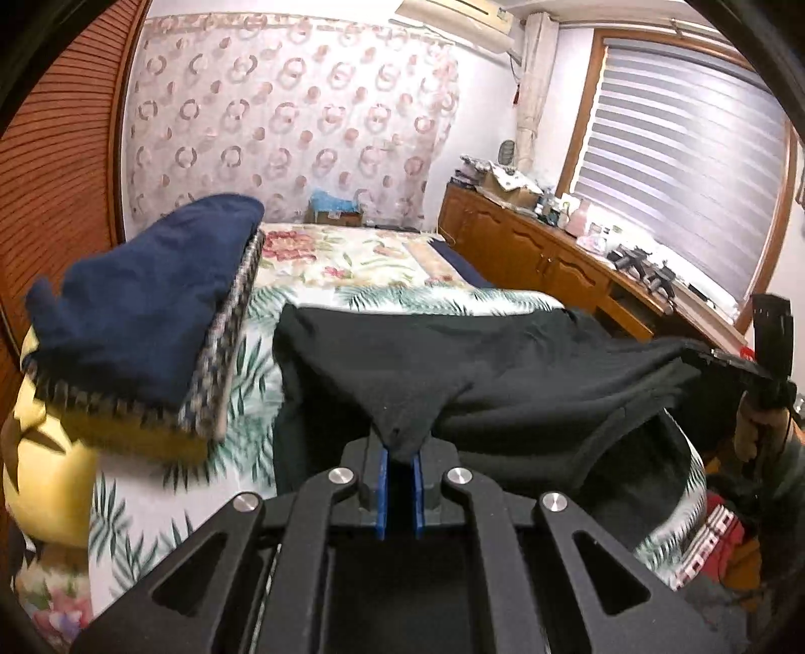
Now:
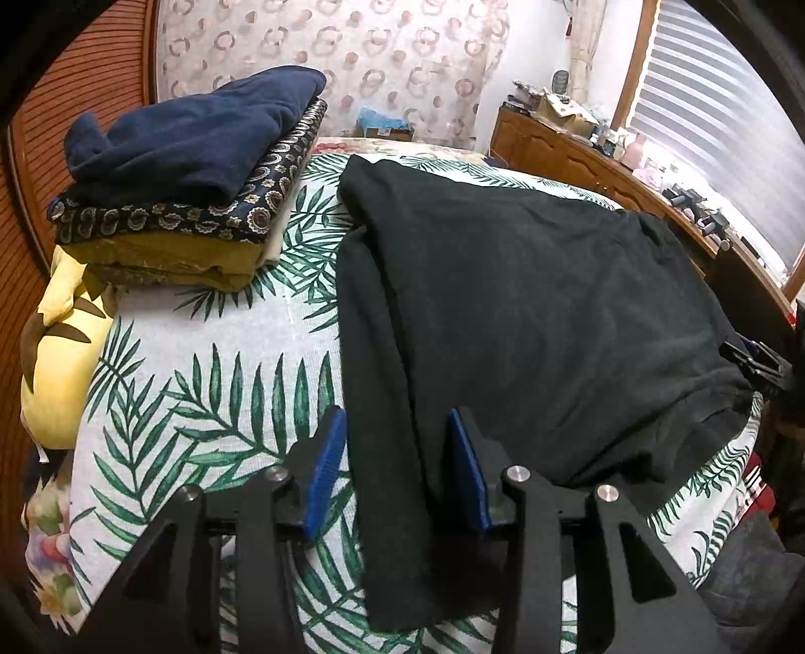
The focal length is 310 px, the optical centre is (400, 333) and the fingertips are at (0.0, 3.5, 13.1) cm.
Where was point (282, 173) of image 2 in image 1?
[219, 363]
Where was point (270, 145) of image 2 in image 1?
[206, 332]
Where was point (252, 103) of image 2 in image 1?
[187, 279]
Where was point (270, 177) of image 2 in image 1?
[209, 371]
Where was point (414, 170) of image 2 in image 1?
[345, 314]
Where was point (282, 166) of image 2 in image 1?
[218, 356]
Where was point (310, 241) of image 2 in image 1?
[251, 412]
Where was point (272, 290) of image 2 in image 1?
[223, 466]
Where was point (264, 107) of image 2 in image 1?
[196, 294]
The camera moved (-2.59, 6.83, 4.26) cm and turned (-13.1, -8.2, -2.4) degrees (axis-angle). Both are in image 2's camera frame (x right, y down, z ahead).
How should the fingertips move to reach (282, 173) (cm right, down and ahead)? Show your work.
Same point in image 1: (219, 363)
Lens distortion: too large to triangulate
Depth ≈ 15.8 cm
Right of the camera ≈ -7.1 cm
Down from the camera ≈ -9.6 cm
From the fingertips = (right, down, depth) − fingertips = (-7.1, -9.6, 15.8) − (0.0, 3.5, 13.1) = (-7.1, -13.1, 2.7) cm
Between the fingers? no
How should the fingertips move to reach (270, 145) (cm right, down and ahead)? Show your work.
Same point in image 1: (206, 332)
Lens distortion: too large to triangulate
Depth ≈ 15.8 cm
Right of the camera ≈ -8.3 cm
Down from the camera ≈ -12.0 cm
From the fingertips = (right, down, depth) − fingertips = (-8.3, -12.0, 15.8) − (0.0, 3.5, 13.1) = (-8.3, -15.5, 2.7) cm
Between the fingers? no
